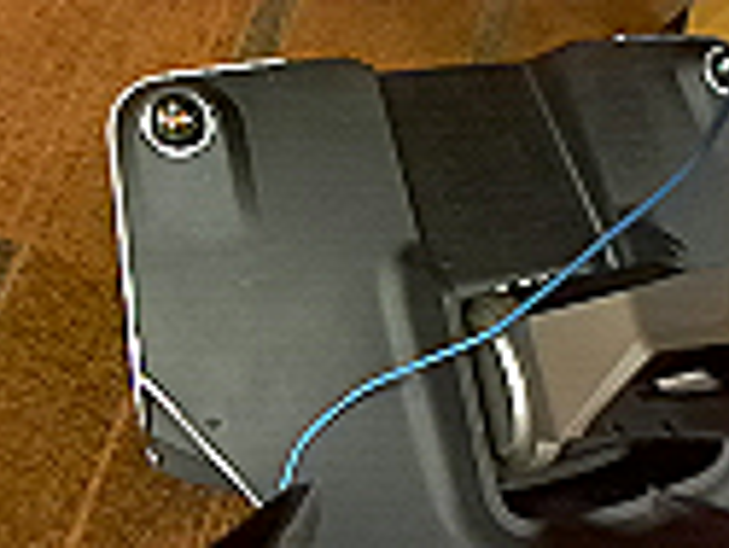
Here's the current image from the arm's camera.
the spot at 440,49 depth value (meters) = 0.819
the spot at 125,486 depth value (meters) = 0.633
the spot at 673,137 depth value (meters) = 0.502
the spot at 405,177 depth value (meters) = 0.478
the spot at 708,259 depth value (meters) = 0.471
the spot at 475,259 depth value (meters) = 0.463
